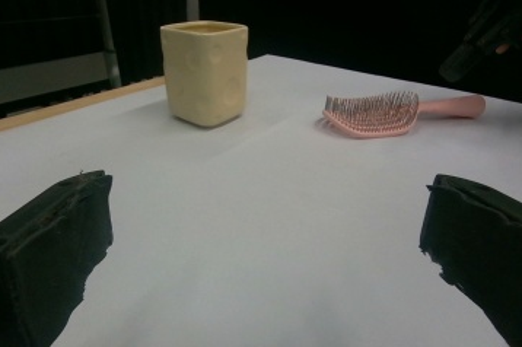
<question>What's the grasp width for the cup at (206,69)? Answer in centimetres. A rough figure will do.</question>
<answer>10 cm</answer>
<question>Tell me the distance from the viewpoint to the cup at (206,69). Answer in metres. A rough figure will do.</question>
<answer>0.34 m</answer>
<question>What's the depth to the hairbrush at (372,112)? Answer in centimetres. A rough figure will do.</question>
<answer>40 cm</answer>
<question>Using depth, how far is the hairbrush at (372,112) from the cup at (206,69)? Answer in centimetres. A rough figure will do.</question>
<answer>21 cm</answer>
